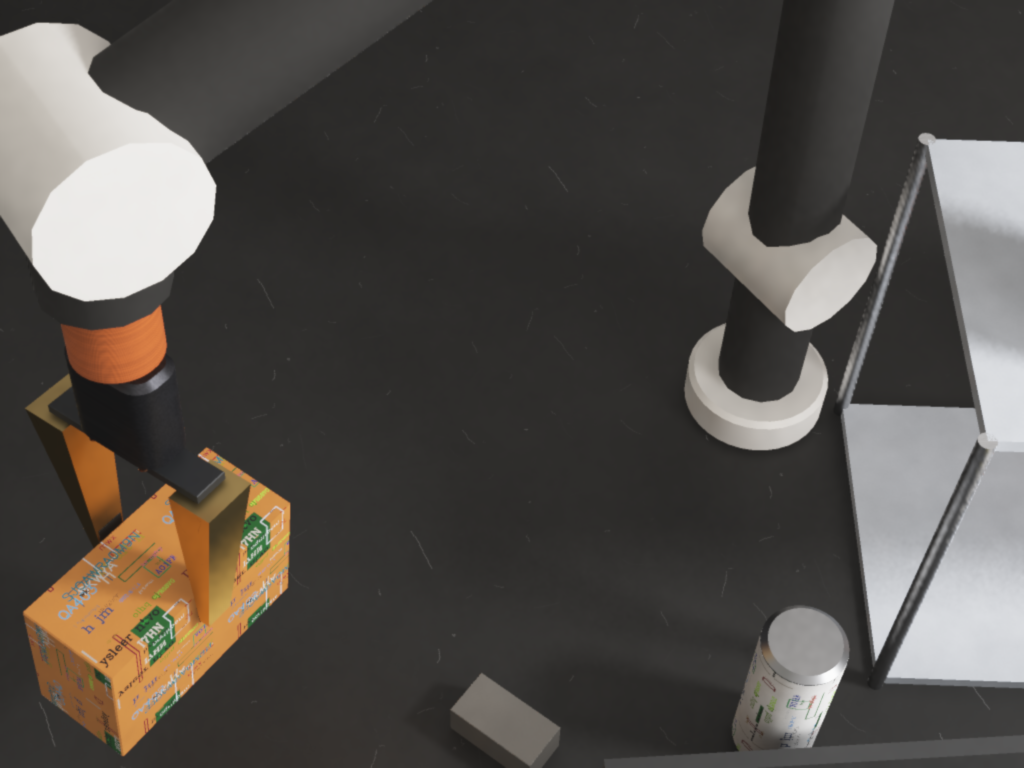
Depth to the box at (148, 616), please.
(A) 139.1 cm (B) 80.2 cm (C) 26.7 cm (D) 46.3 cm
B
Say the depth of the can at (790, 680).
(A) 690.7 cm (B) 86.7 cm (C) 173.2 cm (D) 345.9 cm
B
Calculate the distance from the spot at (827, 682) to the box at (148, 616).
(A) 62.7 cm (B) 39.1 cm
B
depth from camera for the block at (504, 725)
(A) 95.6 cm (B) 161.7 cm (C) 273.3 cm
A
